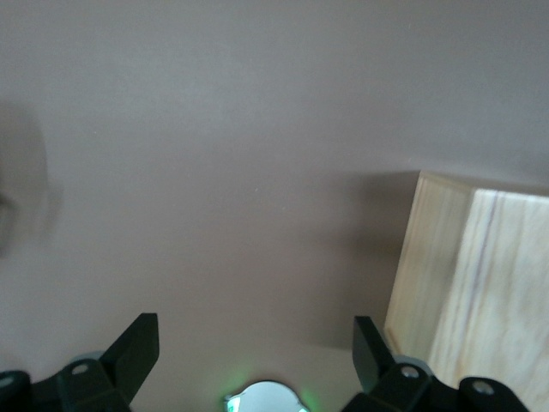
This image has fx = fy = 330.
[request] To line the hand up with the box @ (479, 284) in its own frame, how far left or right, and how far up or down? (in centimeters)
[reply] 28.9 cm right, then 6.6 cm down
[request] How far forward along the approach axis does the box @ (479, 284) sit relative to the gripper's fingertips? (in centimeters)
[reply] ~28.6 cm
